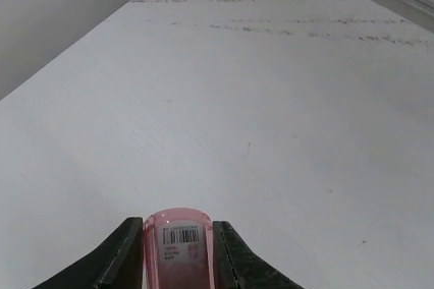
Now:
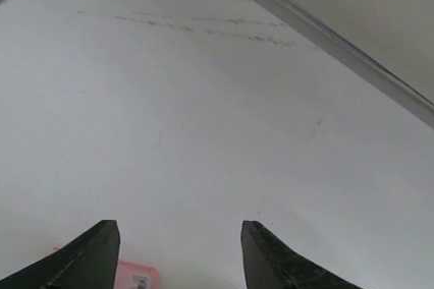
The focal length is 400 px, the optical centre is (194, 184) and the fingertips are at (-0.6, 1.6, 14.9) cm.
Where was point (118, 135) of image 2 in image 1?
[202, 146]
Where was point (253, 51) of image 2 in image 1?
[365, 53]
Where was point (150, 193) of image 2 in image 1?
[232, 209]
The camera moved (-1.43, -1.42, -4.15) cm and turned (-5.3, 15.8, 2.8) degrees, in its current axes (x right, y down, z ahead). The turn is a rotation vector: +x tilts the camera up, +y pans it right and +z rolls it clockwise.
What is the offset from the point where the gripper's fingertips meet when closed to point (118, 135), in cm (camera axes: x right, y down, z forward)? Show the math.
In image 1: (202, 146)
Lens distortion: small
Without the rotation = (202, 146) rotated by (5.3, -15.8, -2.8) degrees = (86, 108)
Parallax in x = 86 - 118 = -32 px
Pixels from centre = 86 - 194 = -108 px
Depth = (focal length * move right - pixels from centre * move ahead) / parallax = (400 * (-1.43) - (-108) * (-4.15)) / (-32) = (-572 - 448.2) / (-32) = -1020.2 / (-32) = 31.9 cm
Right of the camera = (x - centre x) * depth / focal length = (118 - 194) * 31.9 / 400 = -6.1 cm
Down from the camera = (y - centre y) * depth / focal length = (135 - 184) * 31.9 / 400 = -3.9 cm
Offset = (right, down, depth) - fingertips = (-6.1, -3.9, 31.9) - (-0.6, 1.6, 14.9) = (-5.5, -5.5, 17.0) cm
Between the fingers? no
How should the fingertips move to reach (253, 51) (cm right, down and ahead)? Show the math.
In image 1: (365, 53)
Lens distortion: small
Without the rotation = (365, 53) rotated by (5.3, -15.8, -2.8) degrees = (242, 16)
Parallax in y = 16 - 51 = -35 px
Pixels from centre = 16 - 184 = -168 px
Depth = (focal length * move down - pixels from centre * move ahead) / parallax = (400 * (-1.42) - (-168) * (-4.15)) / (-35) = (-568 - 697.2) / (-35) = -1265.2 / (-35) = 36.1 cm
Right of the camera = (x - centre x) * depth / focal length = (253 - 194) * 36.1 / 400 = 5.3 cm
Down from the camera = (y - centre y) * depth / focal length = (51 - 184) * 36.1 / 400 = -12.0 cm
Offset = (right, down, depth) - fingertips = (5.3, -12.0, 36.1) - (-0.6, 1.6, 14.9) = (5.9, -13.6, 21.2) cm
Between the fingers? no
